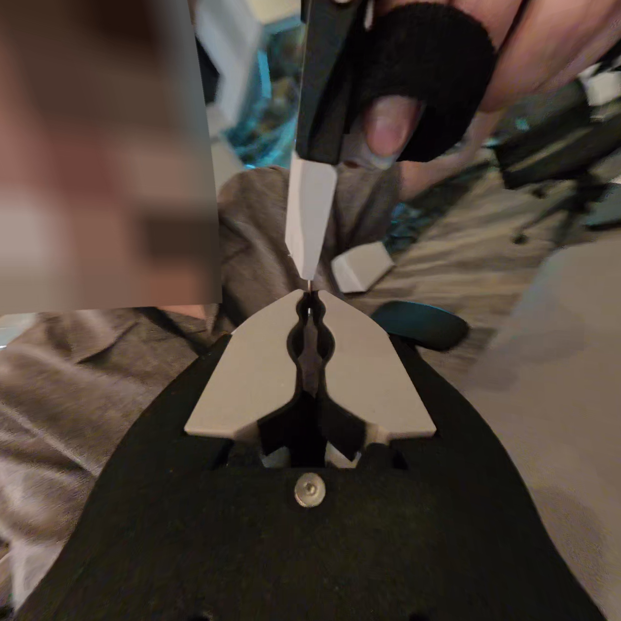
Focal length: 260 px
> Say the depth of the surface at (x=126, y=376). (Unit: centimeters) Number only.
25.8
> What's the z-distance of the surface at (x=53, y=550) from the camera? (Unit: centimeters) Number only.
21.3
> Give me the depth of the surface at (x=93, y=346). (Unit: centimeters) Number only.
26.7
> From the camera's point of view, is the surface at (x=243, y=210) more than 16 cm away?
Yes.
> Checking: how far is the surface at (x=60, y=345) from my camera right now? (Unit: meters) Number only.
0.269
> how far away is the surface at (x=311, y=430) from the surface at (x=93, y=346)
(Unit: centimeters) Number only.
25.3
